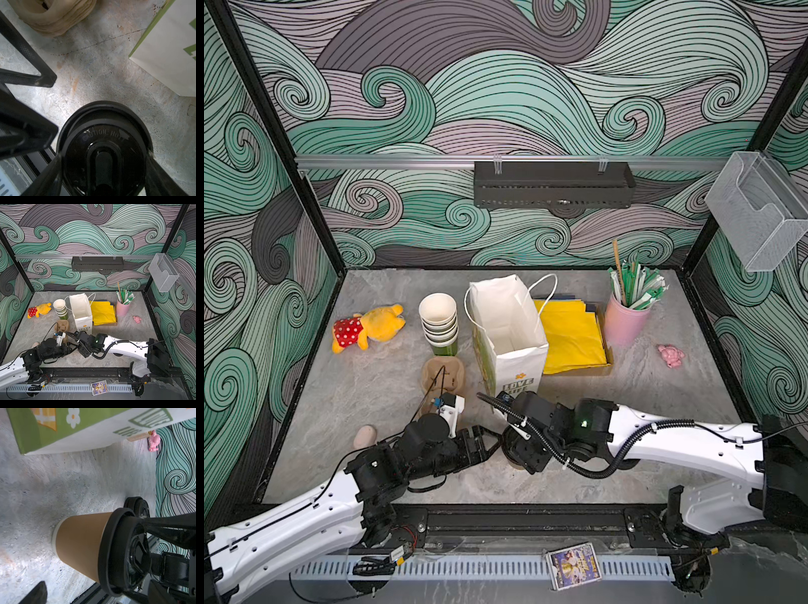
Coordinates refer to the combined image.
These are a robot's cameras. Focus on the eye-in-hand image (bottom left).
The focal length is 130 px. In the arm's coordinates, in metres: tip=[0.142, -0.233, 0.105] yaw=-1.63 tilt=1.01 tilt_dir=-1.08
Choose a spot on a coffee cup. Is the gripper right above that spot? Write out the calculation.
Coffee cup: at (81, 546)
Spot straight below the gripper: (24, 557)
Gap right in the picture ≈ 0.029 m
Gap up in the picture ≈ 0.015 m
Picture right, in the arm's axes = (cos(yaw), sin(yaw)) = (cos(-1.63), sin(-1.63)) = (-0.059, -0.998)
Picture up, in the arm's axes = (-sin(yaw), cos(yaw)) = (0.998, -0.059)
Move = gap right × picture right + gap up × picture up = 0.029 × (-0.059, -0.998) + 0.015 × (0.998, -0.059) = (0.013, -0.030) m
Goal = tip + move = (0.142, -0.233) + (0.013, -0.030) = (0.155, -0.263) m
Distance to move = √(0.013² + (-0.030)²) = 0.033 m
Lined up (within 0.02 m)? 0.033 ≥ 0.02, so no
